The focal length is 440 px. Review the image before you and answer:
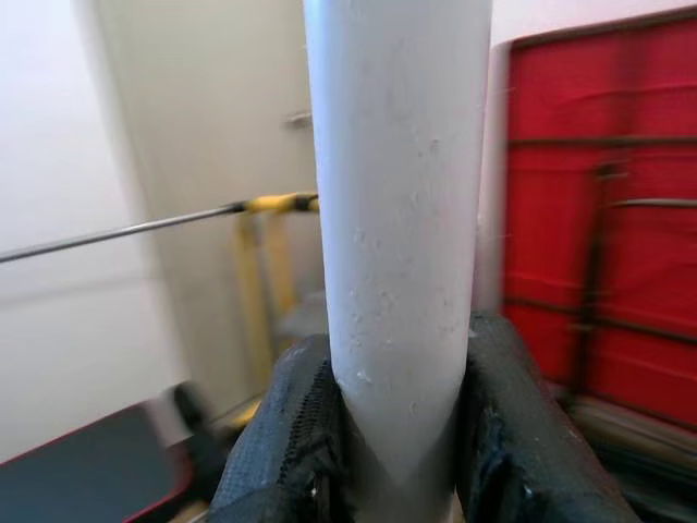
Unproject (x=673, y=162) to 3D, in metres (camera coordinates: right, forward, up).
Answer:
(0.620, 0.837, 0.179)

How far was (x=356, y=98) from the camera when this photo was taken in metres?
0.060

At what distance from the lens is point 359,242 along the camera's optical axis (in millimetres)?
62

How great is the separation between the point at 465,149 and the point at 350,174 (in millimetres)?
16

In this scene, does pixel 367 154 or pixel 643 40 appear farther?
pixel 643 40

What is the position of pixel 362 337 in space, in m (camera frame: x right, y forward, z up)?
(0.002, 0.067, -0.012)

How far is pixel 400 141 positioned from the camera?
2.33 inches

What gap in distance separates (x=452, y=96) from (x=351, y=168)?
0.017 m

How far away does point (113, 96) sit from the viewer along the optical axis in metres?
1.043

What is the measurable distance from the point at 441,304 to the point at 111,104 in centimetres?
117.2

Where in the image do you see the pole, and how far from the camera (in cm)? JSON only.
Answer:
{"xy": [398, 219], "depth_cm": 6.0}

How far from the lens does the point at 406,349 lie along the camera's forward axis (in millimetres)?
65

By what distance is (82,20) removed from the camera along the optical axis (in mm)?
966

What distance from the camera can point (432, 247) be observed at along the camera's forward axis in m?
0.061

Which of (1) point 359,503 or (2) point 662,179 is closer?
(1) point 359,503

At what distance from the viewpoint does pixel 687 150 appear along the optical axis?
0.821m

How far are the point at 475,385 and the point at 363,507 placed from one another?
1.21 inches
